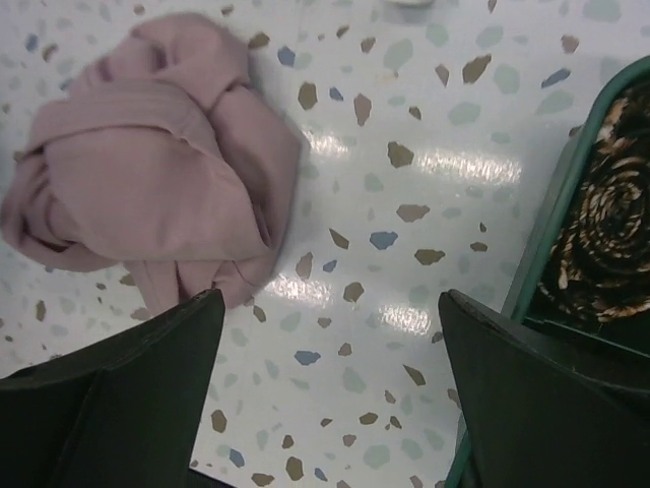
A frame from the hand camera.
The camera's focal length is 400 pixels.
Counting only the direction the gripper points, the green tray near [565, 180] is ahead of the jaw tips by 43 millimeters.
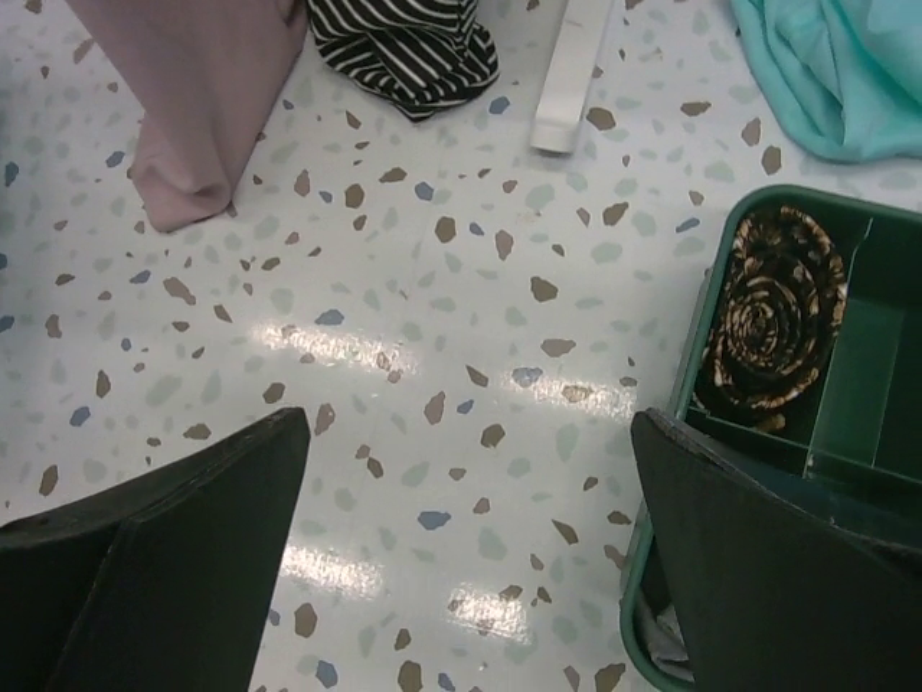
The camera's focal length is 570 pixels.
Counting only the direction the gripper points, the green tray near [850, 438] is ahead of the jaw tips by 84 millimeters.
